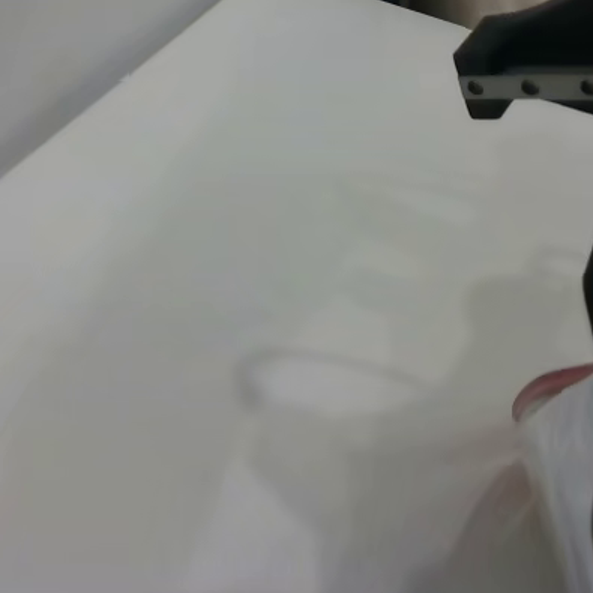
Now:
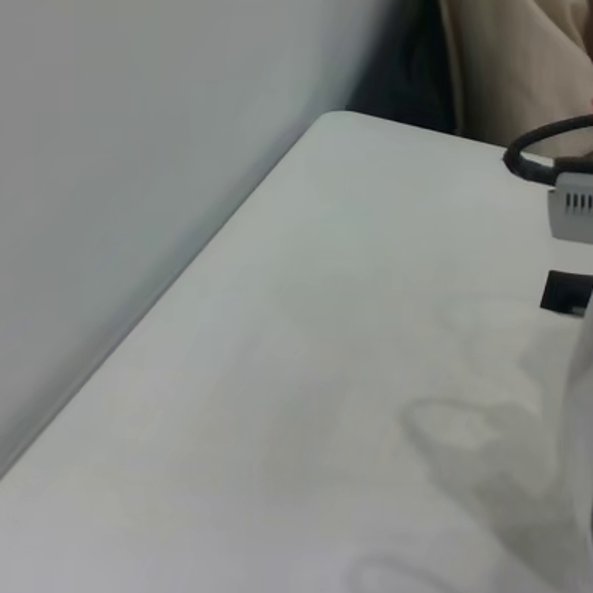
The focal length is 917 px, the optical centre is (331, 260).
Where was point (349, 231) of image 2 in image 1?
[280, 79]
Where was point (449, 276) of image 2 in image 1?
[385, 132]
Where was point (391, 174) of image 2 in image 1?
[329, 31]
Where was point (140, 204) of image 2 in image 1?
[44, 5]
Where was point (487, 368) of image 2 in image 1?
[419, 221]
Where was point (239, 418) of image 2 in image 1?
[144, 243]
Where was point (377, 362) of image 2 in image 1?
[302, 204]
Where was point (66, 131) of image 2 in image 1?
out of view
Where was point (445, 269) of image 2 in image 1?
[381, 125]
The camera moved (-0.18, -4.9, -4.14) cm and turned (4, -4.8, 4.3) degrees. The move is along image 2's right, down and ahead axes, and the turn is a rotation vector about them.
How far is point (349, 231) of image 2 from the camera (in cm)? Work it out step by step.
Match in image 1: (280, 79)
Lens distortion: small
Without the rotation = (280, 79) rotated by (-4, 4.8, -4.3) degrees = (346, 146)
Parallax in y = 146 - 231 = -85 px
Pixels from centre = 146 - 260 = -114 px
Depth = (focal length * move down - pixels from centre * move ahead) / parallax = (917 * (-4.9) - (-114) * (-4.14)) / (-85) = (-4493.3 - 471.96) / (-85) = -4965.26 / (-85) = 58.4 cm
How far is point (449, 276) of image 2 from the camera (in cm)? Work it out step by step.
Match in image 1: (385, 132)
Lens distortion: small
Without the rotation = (385, 132) rotated by (-4, 4.8, -4.3) degrees = (455, 189)
Parallax in y = 189 - 276 = -87 px
Pixels from centre = 189 - 260 = -71 px
Depth = (focal length * move down - pixels from centre * move ahead) / parallax = (917 * (-4.9) - (-71) * (-4.14)) / (-87) = (-4493.3 - 293.94) / (-87) = -4787.24 / (-87) = 55.0 cm
